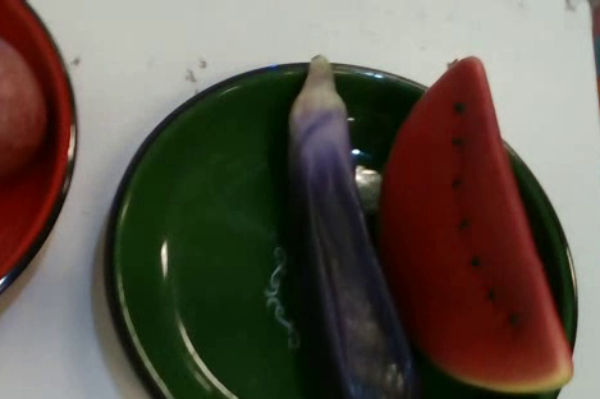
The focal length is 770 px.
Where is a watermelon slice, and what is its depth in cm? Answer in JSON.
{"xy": [468, 235], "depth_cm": 34.4}
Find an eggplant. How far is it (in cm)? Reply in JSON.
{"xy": [349, 283], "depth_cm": 35.3}
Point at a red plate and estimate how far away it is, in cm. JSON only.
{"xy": [41, 224], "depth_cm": 35.0}
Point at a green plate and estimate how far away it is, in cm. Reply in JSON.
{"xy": [195, 308], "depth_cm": 38.1}
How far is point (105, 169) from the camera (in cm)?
40.9
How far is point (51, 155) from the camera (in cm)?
37.9
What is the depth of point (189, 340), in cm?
37.3
